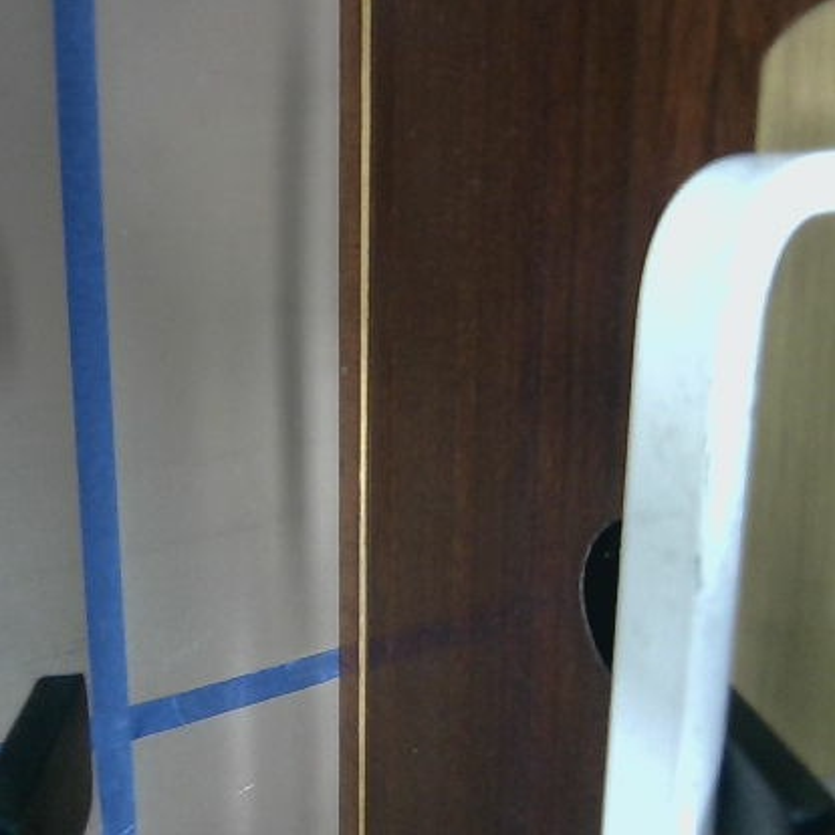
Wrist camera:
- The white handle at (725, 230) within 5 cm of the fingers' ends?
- no
